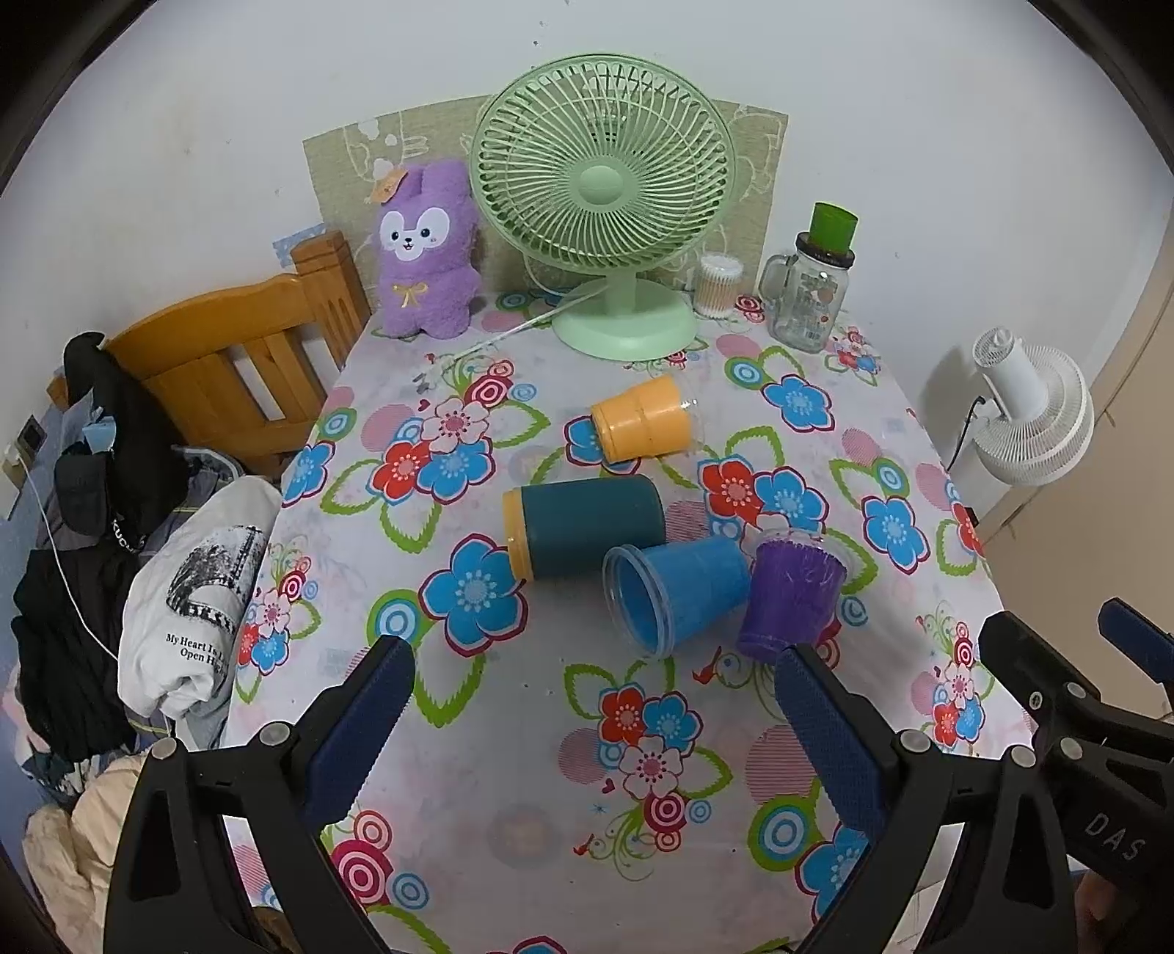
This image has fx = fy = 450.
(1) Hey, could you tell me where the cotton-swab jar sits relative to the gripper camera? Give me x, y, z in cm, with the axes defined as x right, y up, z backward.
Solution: 15.5, 28.3, -49.2
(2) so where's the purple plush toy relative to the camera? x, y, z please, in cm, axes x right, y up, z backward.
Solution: -18.8, 29.5, -42.6
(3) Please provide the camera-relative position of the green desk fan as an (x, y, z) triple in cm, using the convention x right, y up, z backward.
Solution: 1.1, 24.3, -29.0
